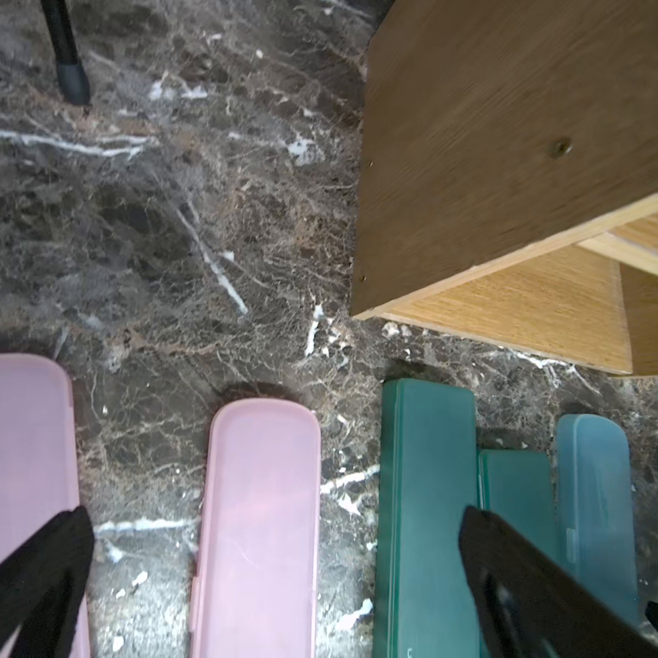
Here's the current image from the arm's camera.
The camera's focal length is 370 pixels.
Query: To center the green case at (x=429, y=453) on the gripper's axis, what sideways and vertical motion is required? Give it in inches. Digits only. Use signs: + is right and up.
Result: [4, -4]
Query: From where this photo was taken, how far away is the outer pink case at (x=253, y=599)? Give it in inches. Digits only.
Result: 9
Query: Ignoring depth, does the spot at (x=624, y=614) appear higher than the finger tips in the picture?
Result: no
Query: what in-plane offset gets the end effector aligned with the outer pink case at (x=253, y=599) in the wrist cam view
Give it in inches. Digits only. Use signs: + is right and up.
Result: [-1, -6]
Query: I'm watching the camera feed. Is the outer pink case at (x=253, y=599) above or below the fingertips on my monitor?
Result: below
